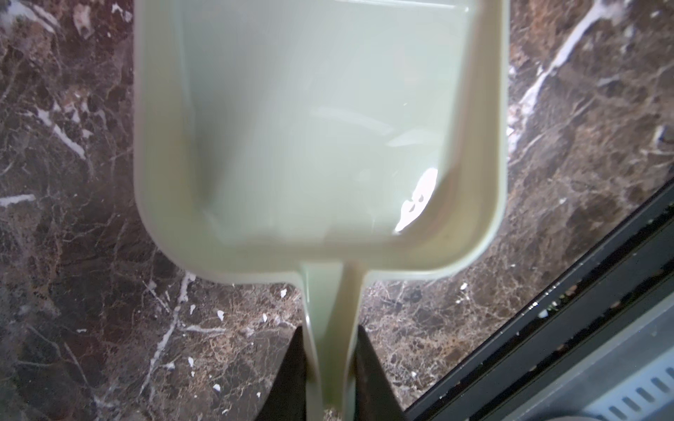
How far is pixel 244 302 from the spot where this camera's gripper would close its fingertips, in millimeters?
110

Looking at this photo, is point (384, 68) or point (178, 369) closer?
point (384, 68)

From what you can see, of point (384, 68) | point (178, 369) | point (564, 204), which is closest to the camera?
point (384, 68)

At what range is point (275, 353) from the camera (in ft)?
0.624

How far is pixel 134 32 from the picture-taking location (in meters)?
0.142

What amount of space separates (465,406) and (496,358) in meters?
0.048

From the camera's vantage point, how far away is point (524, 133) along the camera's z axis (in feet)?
0.457

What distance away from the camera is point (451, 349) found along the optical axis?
0.584 ft

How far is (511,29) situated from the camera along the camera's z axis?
0.128 m

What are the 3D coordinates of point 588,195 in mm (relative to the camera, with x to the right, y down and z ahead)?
(159, -5, 145)

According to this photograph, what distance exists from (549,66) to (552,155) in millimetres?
47

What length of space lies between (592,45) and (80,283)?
0.373 metres

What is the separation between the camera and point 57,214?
0.176 meters

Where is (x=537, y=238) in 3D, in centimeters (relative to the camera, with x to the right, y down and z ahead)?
(13.5, 2.1, 15.3)

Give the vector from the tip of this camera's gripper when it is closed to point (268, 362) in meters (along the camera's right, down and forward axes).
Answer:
(-0.049, 0.070, 0.099)

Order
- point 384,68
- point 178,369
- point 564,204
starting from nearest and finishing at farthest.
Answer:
point 384,68 < point 564,204 < point 178,369

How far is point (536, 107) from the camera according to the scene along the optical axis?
0.136 metres

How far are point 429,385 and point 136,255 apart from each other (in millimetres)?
246

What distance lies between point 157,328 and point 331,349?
0.193 metres

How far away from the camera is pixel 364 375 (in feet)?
0.227

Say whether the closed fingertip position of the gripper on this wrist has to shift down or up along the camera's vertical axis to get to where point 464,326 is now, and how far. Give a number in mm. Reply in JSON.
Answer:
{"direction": "down", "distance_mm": 33}

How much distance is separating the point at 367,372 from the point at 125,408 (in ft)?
0.923

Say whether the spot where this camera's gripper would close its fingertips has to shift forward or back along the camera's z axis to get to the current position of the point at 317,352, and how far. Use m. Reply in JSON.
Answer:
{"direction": "back", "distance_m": 0.020}

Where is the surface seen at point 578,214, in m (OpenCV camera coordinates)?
(0.156, 0.006, 0.148)

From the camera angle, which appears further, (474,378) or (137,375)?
(137,375)

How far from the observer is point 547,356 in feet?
0.573

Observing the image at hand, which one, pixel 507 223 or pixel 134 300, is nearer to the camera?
pixel 507 223
